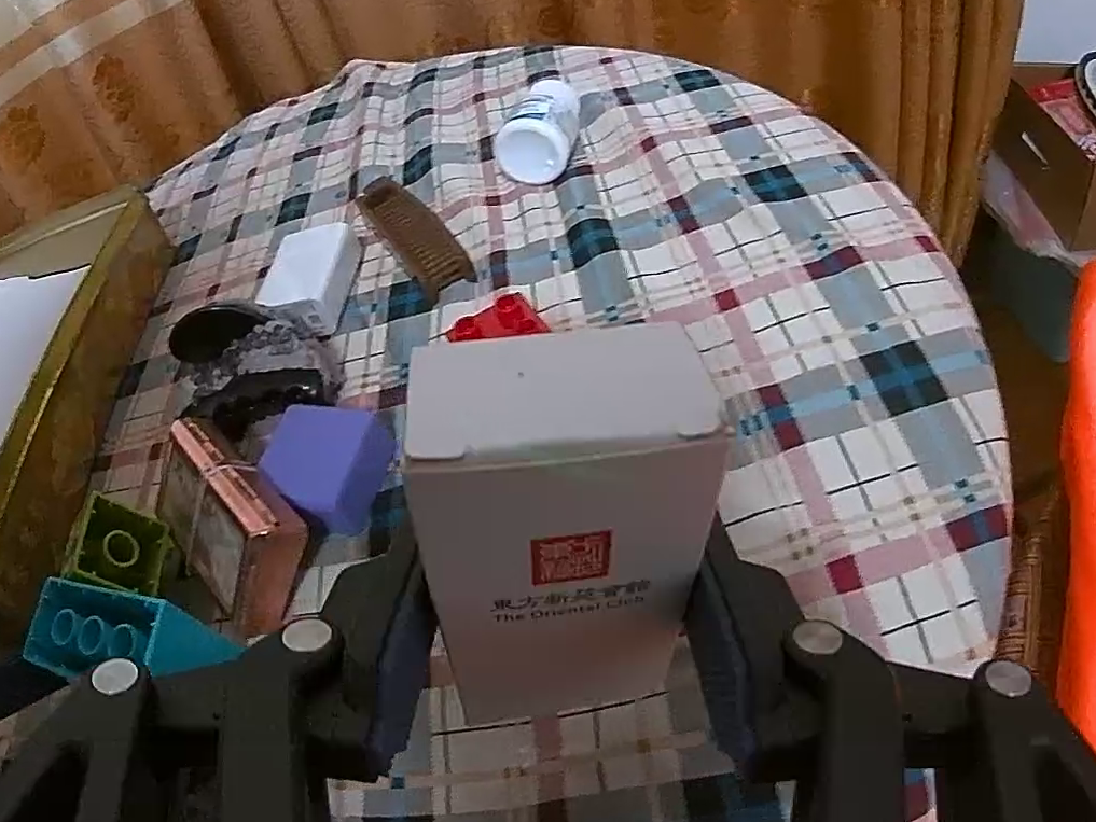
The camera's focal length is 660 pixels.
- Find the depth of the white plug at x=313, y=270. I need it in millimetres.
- 273 mm.
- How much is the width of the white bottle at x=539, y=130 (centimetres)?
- 3.6 cm.
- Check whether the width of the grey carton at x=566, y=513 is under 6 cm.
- Yes.
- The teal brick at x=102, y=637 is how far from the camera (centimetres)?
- 14.4 cm.
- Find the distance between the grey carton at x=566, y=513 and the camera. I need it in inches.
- 3.3 in.
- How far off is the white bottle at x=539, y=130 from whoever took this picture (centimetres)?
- 29.0 cm.
